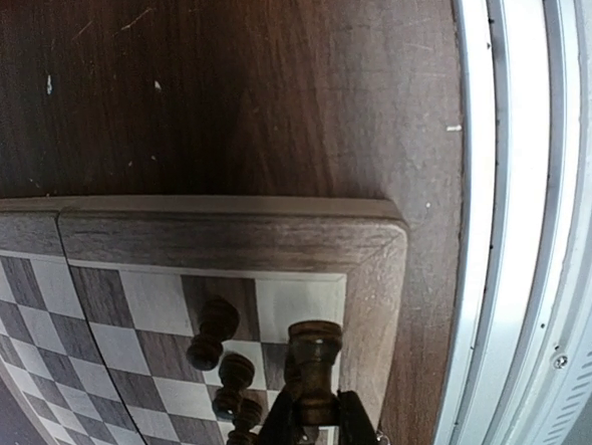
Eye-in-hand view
Of the spot at pixel 431,156 and the spot at pixel 260,393, which has the smaller depth?
It looks like the spot at pixel 431,156 is nearer.
camera to the spot at pixel 540,238 distance pls
Answer in centimeters.
12.9 cm.
From this vantage point, how far off is the spot at pixel 202,407? Answer in centimeters.
It's roughly 15.3 cm from the lens.
Determine the distance from the spot at pixel 409,41 to the spot at pixel 540,238. Answer in centimeters.
approx 10.5 cm
What's the 3D distance the spot at pixel 260,393 to the spot at pixel 202,407? Answer in centimeters.
About 3.7 cm apart.
the depth at the spot at pixel 433,444? Answer in centimeters.
18.8 cm from the camera.
